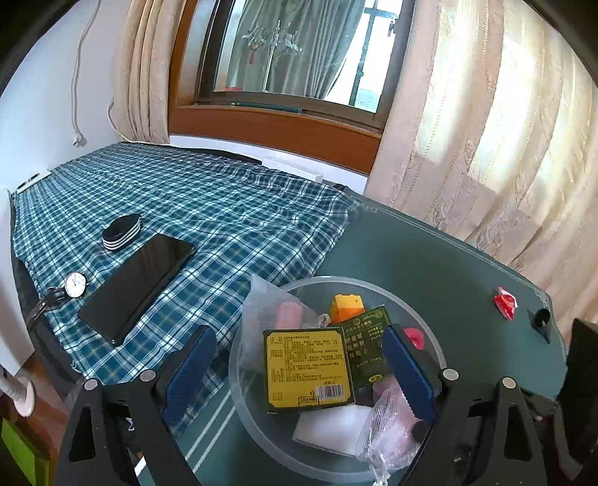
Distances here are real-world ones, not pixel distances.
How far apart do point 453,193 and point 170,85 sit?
40.12 inches

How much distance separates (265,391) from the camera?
142 mm

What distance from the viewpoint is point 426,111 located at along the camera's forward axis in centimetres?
37.6

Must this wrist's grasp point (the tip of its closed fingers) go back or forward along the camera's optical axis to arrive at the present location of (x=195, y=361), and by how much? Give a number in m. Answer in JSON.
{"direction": "back", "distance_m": 0.047}

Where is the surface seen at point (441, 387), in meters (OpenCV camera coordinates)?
(0.050, 0.044, 0.061)

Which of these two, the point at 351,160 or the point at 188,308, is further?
the point at 351,160

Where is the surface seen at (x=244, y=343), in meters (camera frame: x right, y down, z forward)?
(-0.048, 0.070, 0.187)

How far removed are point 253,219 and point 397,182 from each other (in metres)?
0.381

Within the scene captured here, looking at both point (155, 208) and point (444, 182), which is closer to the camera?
point (155, 208)

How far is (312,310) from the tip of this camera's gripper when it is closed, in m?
0.121

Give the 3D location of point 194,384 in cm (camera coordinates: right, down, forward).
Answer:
(-4.4, 5.1, 7.8)

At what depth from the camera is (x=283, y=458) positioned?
0.123 metres

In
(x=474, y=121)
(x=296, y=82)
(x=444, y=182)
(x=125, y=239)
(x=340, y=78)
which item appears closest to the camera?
(x=125, y=239)

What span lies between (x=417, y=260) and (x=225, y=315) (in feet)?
1.187

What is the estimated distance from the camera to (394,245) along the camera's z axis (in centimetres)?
42.7

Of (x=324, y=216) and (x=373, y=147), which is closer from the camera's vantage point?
(x=324, y=216)

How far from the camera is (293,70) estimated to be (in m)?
0.566

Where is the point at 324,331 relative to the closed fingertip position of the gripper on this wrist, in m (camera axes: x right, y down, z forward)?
(0.020, 0.020, 0.047)

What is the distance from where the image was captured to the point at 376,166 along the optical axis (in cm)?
51.3

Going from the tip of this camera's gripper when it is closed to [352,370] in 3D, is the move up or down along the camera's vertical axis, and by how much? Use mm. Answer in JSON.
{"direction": "down", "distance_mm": 60}

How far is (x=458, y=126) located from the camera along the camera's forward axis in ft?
1.160

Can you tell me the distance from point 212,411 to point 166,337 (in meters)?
0.080

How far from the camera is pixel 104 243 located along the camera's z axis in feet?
0.749

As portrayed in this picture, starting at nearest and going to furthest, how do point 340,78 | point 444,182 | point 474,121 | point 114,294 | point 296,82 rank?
point 114,294
point 474,121
point 444,182
point 340,78
point 296,82

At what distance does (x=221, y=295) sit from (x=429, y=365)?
0.195m

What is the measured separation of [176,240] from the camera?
0.273m

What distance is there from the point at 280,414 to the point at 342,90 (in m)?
0.772
